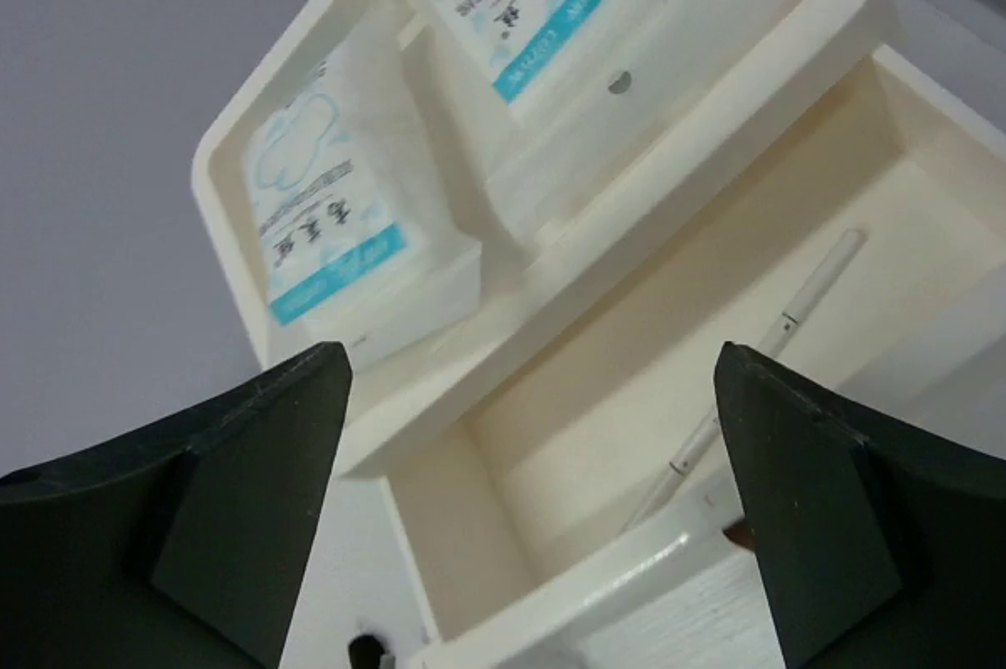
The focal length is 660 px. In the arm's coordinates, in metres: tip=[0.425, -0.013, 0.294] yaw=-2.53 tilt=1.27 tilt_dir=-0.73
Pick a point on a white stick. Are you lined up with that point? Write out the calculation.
White stick: pixel (819, 283)
Spot straight below the gripper: (744, 414)
Error right in the image ≈ 0.034 m
Error up in the image ≈ 0.047 m
Image right, in the arm's axes = (cos(yaw), sin(yaw)) = (cos(-2.53), sin(-2.53)) = (-0.819, -0.574)
Image up, in the arm's axes = (-sin(yaw), cos(yaw)) = (0.574, -0.819)
Move = error right × image right + error up × image up = 0.034 × (-0.819, -0.574) + 0.047 × (0.574, -0.819) = (-0.001, -0.058) m
Goal = tip + move = (0.425, -0.013) + (-0.001, -0.058) = (0.424, -0.071) m
Distance to move = √((-0.001)² + (-0.058)²) = 0.058 m
Lined up (within 0.02 m)? 0.058 ≥ 0.02, so no
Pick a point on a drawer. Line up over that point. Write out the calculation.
Drawer: pixel (513, 502)
Spot straight below the gripper: (744, 414)
Error right in the image ≈ -0.111 m
Error up in the image ≈ -0.032 m
Image right, in the arm's axes = (cos(yaw), sin(yaw)) = (cos(-2.53), sin(-2.53)) = (-0.819, -0.574)
Image up, in the arm's axes = (-sin(yaw), cos(yaw)) = (0.574, -0.819)
Move = error right × image right + error up × image up = -0.111 × (-0.819, -0.574) + (-0.032) × (0.574, -0.819) = (0.073, 0.090) m
Goal = tip + move = (0.425, -0.013) + (0.073, 0.090) = (0.498, 0.077) m
Distance to move = √(0.073² + 0.090²) = 0.116 m
Lined up already (within 0.02 m)? 0.116 ≥ 0.02, so no
